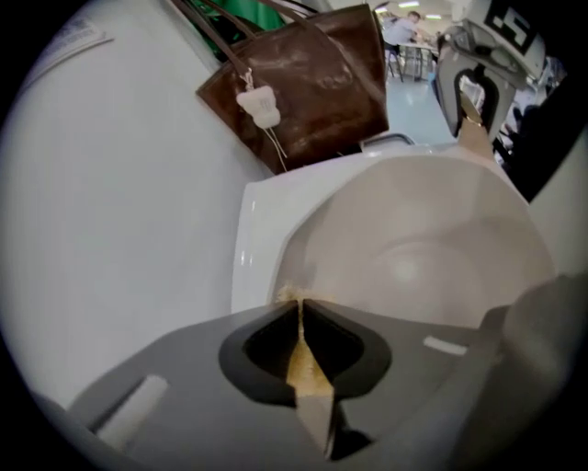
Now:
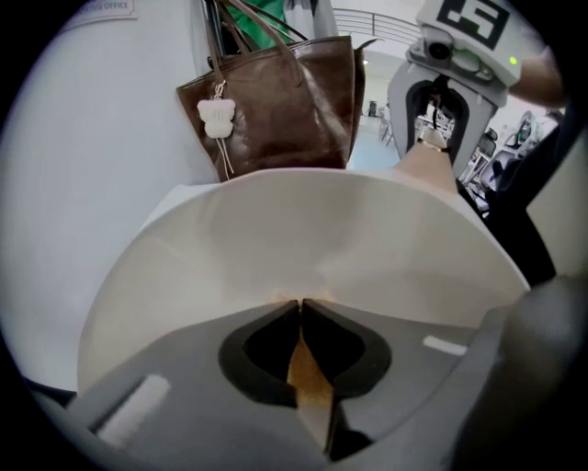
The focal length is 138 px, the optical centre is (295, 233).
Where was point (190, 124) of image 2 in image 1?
[222, 122]
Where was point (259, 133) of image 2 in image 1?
[304, 112]
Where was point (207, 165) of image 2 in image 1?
[252, 158]
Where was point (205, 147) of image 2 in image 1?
[243, 141]
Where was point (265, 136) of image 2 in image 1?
[312, 113]
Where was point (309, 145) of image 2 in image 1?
[355, 113]
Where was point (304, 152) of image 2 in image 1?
[352, 120]
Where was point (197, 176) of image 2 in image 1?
[250, 171]
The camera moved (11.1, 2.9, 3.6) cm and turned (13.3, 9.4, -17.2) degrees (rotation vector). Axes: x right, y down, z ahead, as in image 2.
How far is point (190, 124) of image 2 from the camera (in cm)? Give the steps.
Same point in image 1: (222, 122)
Lens distortion: too large to triangulate
Depth by eye ≈ 21.3 cm
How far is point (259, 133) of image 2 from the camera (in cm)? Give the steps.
Same point in image 1: (304, 112)
Lens distortion: too large to triangulate
Depth by eye ≈ 23.3 cm
